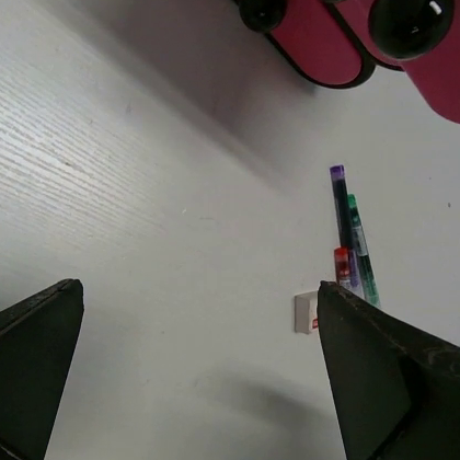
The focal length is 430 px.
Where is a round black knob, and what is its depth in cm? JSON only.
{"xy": [412, 12], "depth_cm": 15.7}
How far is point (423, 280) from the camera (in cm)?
48.1
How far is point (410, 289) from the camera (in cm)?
46.6
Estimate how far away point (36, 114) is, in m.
0.232
